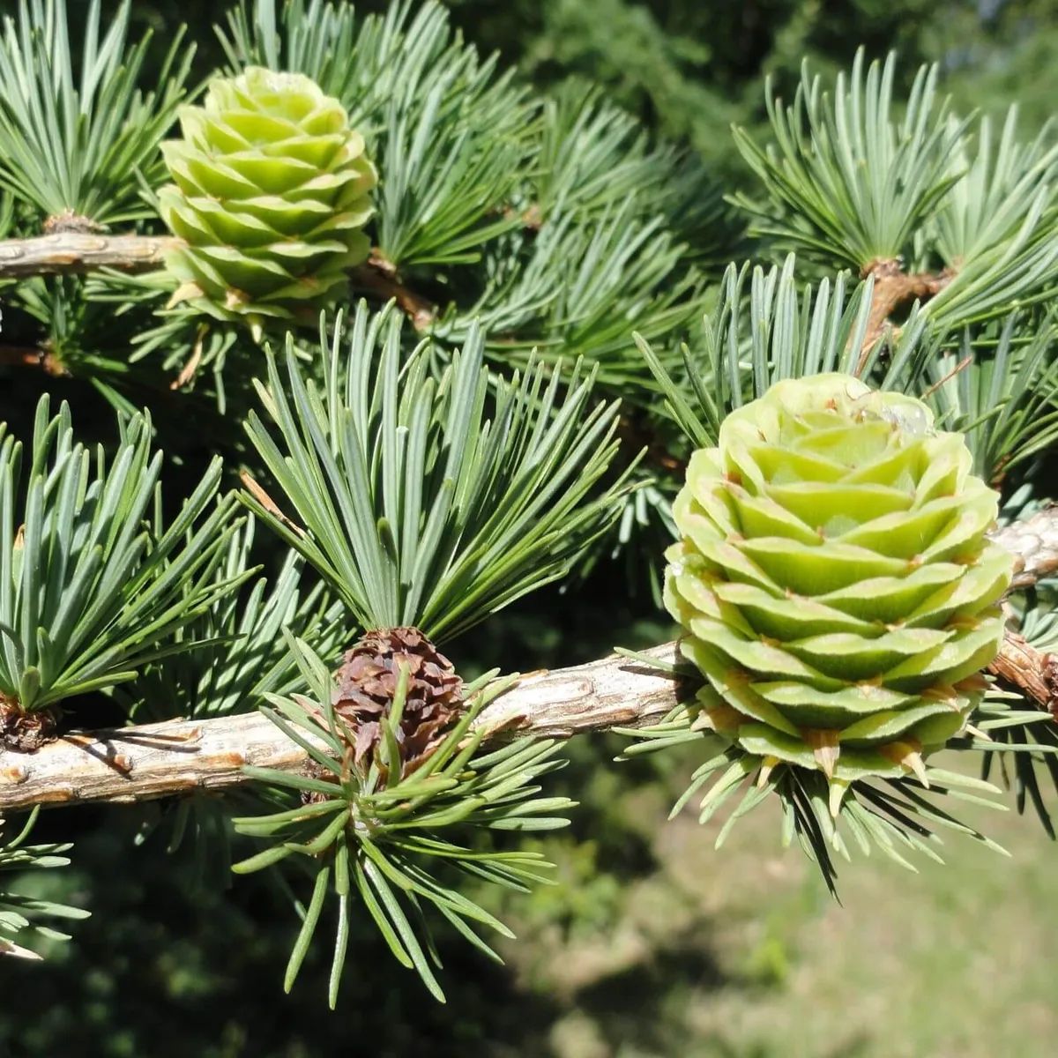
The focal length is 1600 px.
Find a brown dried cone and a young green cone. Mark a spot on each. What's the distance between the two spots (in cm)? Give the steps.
Brown dried cone: at (381, 688), depth ≈ 12.1 cm
Young green cone: at (836, 581), depth ≈ 11.5 cm
Gap in the image plane ≈ 3.4 cm
Depth gap = 12.1 - 11.5 = 0.6 cm
Total distance = sqrt(gap in the image plane^2 + depth gap^2) = sqrt(3.4^2 + 0.6^2) = 3.5 cm
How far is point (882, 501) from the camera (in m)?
0.115
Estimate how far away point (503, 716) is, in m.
0.123
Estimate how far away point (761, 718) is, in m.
0.116
